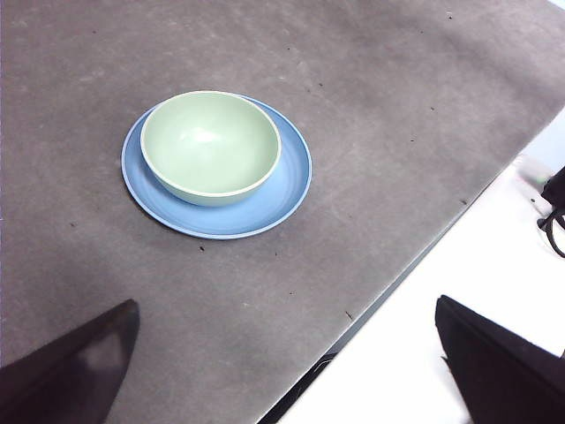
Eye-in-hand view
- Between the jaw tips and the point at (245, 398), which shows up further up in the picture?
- The jaw tips.
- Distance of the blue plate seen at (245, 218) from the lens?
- 42.1cm.
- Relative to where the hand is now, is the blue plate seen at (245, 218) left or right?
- Left.
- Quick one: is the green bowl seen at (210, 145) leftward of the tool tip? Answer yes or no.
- Yes.
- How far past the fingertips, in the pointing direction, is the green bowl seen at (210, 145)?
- 35.8cm.
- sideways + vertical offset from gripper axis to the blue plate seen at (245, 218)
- Left 4.7cm / down 8.3cm.
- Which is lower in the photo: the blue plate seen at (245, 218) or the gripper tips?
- The gripper tips.
